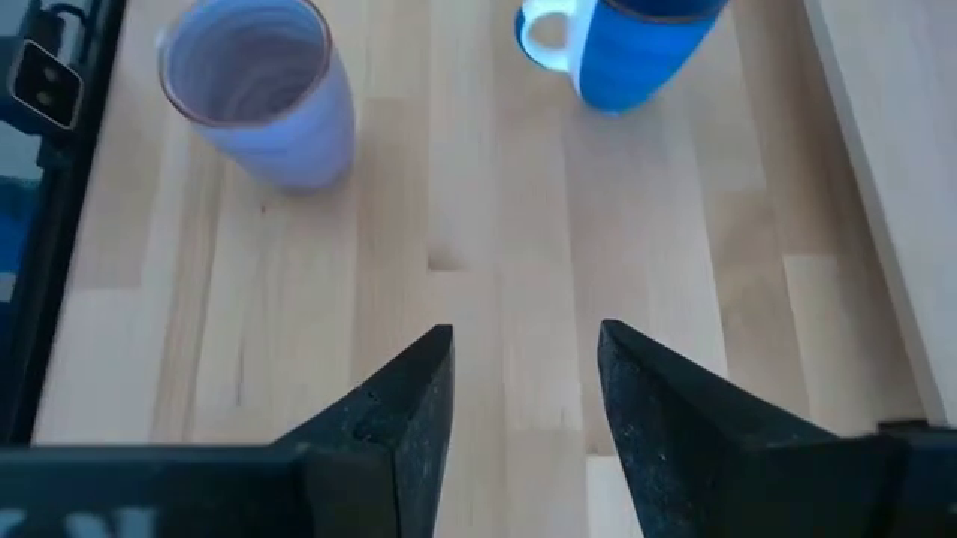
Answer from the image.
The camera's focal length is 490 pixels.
Does the direction the gripper faces take it within 4 cm of the handle at pixel (549, 57)? (Y/N) N
Estimate the vertical offset, in the tool frame, from the end-effector axis to the blue mug at pixel (633, 42). Round it. Up: 8 cm
How far ahead of the fingertips is the blue mug at pixel (633, 42), measured along the gripper's pointing direction? Round it. 20 cm
Does the blue mug at pixel (633, 42) sit on the left-hand side of the gripper in this picture? (Y/N) N
What is the forward (approach-axis) distance from the jaw tips to the handle at pixel (549, 57)? Round it. 23 cm
